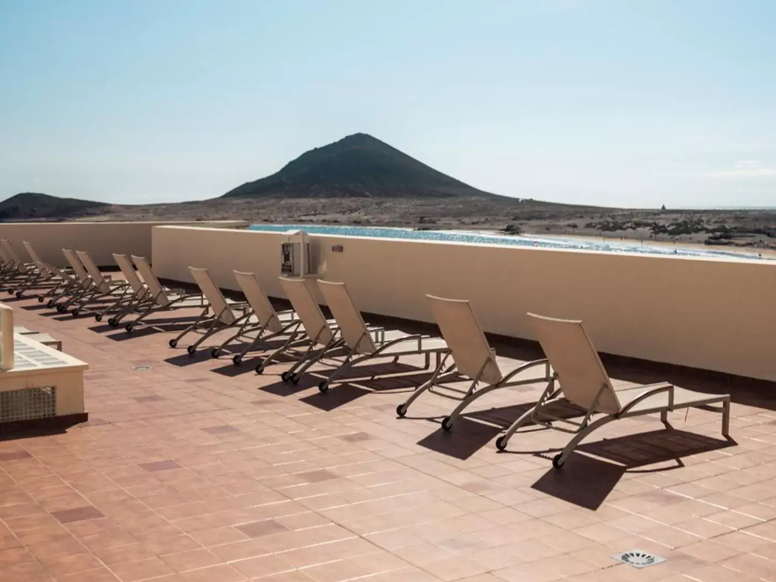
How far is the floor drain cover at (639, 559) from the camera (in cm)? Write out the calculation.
Endpoints: (618, 554), (659, 563)
Real size ≈ 17.5 cm
Size in the image = √((659 − 618)² + (563 − 554)²) = 42 px
Focal length ≈ 920 px
Distance = focal length × real size / size in the image = 920 × 17.5 / 42 = 383.3 cm
